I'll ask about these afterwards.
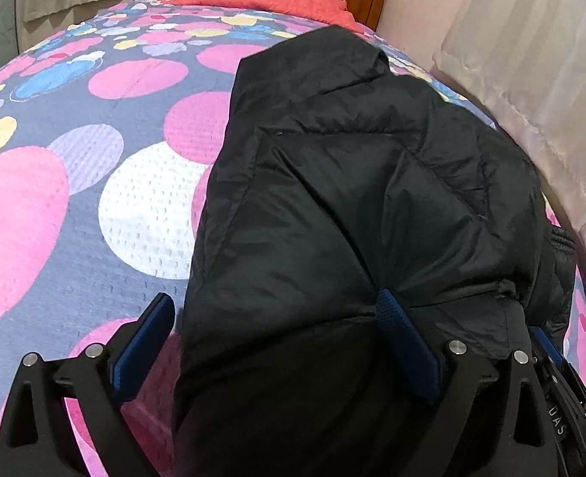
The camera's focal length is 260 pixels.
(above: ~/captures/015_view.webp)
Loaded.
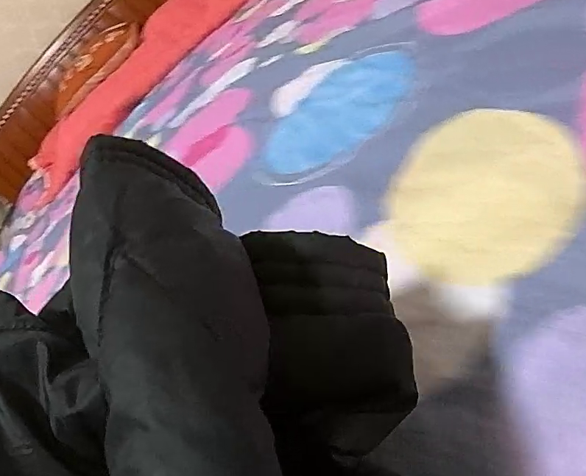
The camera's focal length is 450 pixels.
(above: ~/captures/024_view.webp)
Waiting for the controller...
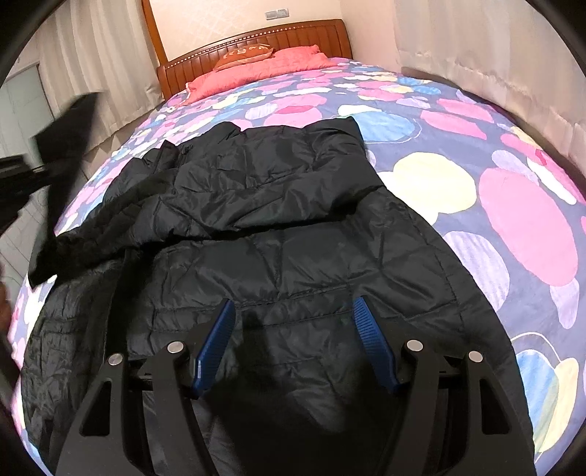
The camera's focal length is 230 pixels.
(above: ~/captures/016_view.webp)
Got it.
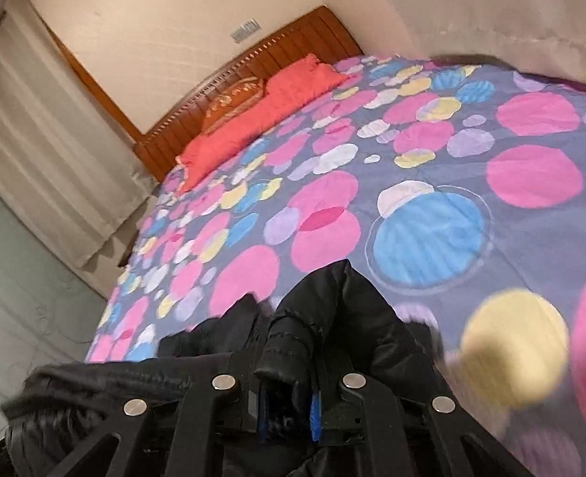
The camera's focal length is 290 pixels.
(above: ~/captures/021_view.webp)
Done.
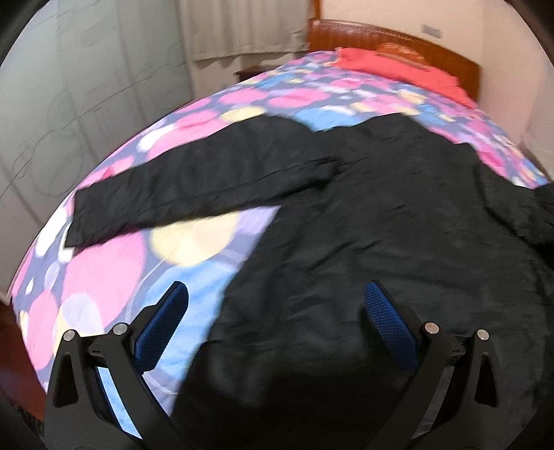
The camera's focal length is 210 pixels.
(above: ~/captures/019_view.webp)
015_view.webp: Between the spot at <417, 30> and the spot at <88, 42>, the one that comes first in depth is the spot at <88, 42>.
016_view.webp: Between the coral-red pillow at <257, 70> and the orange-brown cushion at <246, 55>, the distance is 15.0 cm.
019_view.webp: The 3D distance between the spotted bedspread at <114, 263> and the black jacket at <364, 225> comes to 26.4 cm.
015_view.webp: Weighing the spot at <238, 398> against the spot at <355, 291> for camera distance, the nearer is the spot at <238, 398>.
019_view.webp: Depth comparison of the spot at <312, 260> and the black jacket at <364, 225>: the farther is the black jacket at <364, 225>.
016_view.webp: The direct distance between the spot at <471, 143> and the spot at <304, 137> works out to 26.2 cm.
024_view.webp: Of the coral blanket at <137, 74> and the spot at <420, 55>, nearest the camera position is the spot at <420, 55>.
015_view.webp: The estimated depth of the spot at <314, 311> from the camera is 10.2 cm.
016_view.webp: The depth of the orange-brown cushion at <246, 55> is 91.8 cm.
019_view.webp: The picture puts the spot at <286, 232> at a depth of 18.0 cm.
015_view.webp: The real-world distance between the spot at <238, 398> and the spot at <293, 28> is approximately 83.2 cm.
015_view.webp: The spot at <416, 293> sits 12.4 cm from the camera.
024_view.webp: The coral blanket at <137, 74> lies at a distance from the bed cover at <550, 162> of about 122.8 cm.
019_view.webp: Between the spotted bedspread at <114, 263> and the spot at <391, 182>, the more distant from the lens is the spot at <391, 182>.
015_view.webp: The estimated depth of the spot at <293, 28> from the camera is 57.7 cm.
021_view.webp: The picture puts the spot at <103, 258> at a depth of 205.3 cm.
